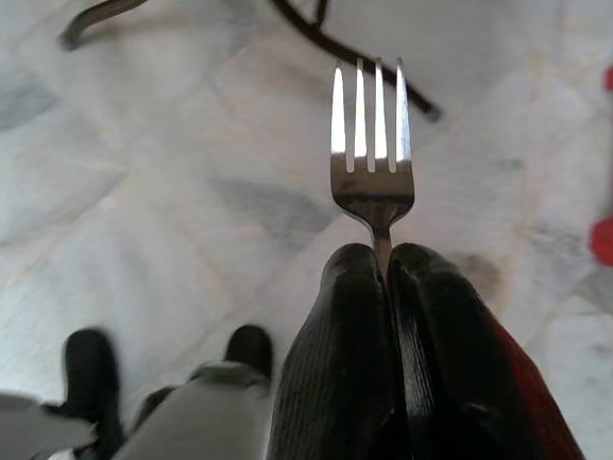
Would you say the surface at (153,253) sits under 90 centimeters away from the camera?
Yep
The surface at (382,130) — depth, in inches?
Roughly 4.8 inches
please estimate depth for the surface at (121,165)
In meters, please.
Roughly 0.697 meters
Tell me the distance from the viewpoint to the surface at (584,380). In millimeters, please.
Roughly 639 millimeters
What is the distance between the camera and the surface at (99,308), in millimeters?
Roughly 659 millimeters
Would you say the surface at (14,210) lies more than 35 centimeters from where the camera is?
Yep
